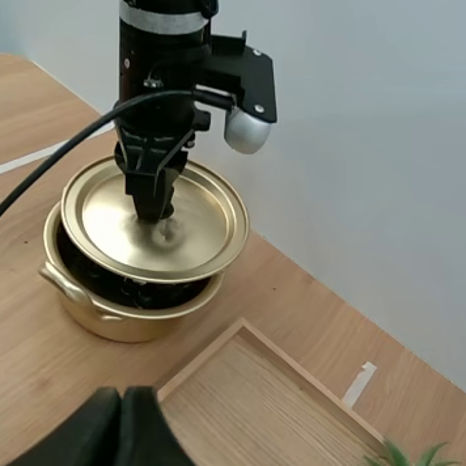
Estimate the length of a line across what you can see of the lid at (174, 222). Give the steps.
True size ≈ 16.5 cm
Edge pixels: (62, 215), (248, 227)
Size in the image = √((248 - 62)² + (227 - 215)²) = 186 px
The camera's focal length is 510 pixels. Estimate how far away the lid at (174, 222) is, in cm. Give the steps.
Depth = focal length × true size / size in the image = 510 × 16.5 / 186 = 45.2 cm
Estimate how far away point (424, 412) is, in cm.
51.5
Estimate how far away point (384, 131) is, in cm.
48.0
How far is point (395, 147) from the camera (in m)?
0.48
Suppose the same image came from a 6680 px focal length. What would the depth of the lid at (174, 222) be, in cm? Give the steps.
Depth = focal length × true size / size in the image = 6680 × 16.5 / 186 = 592.6 cm
